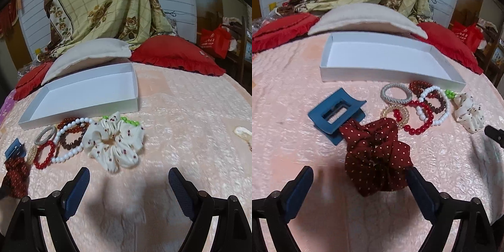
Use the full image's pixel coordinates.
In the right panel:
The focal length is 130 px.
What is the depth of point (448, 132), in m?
0.18
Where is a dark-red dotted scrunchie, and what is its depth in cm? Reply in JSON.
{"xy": [376, 153], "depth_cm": 13.1}
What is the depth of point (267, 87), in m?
0.21
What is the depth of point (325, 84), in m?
0.21
